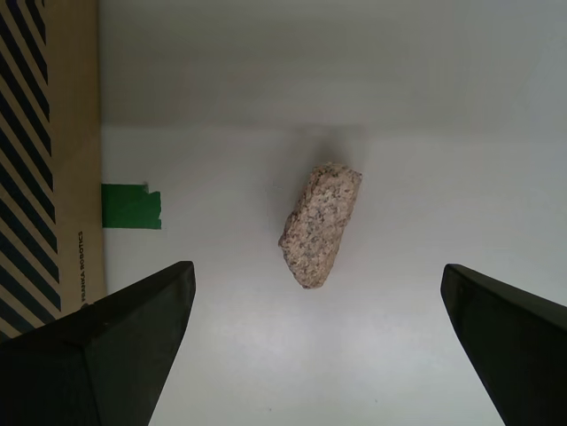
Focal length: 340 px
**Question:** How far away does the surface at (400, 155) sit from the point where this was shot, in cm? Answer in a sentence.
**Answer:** Along the camera's viewing axis, the surface at (400, 155) is 18.1 centimeters out.

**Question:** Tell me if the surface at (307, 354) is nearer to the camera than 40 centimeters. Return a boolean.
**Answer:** true

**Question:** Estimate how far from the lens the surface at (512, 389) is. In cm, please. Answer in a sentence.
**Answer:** The surface at (512, 389) appears at a camera distance of 7.7 centimeters.

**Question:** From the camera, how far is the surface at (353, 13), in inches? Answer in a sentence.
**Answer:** The z-distance from the camera to the surface at (353, 13) is 6.7 inches.

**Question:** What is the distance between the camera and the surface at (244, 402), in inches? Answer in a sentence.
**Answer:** From where the picture was taken, the surface at (244, 402) is about 8.5 inches away.

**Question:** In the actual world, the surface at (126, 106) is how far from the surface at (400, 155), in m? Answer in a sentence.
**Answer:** The actual distance between the surface at (126, 106) and the surface at (400, 155) is close to 0.152 meters.

